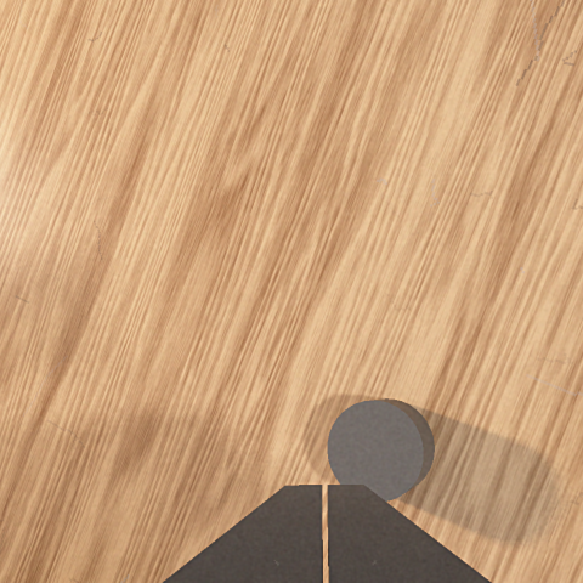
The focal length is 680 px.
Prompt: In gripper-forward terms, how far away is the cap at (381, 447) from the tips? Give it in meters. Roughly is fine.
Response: 0.06 m

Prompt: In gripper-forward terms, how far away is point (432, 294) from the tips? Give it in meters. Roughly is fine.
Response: 0.08 m

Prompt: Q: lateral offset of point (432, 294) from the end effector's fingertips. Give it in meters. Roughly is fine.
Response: Right by 0.03 m

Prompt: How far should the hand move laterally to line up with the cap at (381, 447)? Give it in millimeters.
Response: Right by 15 mm

